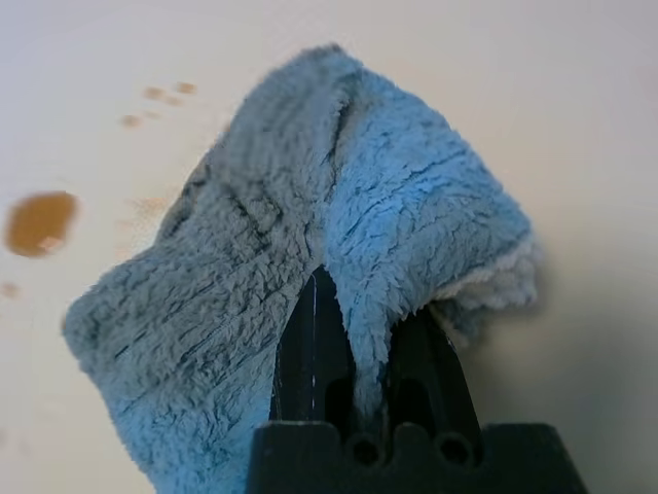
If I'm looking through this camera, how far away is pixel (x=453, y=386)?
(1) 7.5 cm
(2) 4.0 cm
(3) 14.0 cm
(1)
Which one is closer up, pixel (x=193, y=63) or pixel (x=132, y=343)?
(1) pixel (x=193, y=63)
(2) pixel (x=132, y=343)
(2)
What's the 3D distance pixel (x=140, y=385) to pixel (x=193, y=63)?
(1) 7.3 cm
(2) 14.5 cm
(2)
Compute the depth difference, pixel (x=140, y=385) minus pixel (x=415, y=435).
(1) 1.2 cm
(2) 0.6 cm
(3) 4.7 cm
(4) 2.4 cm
(3)
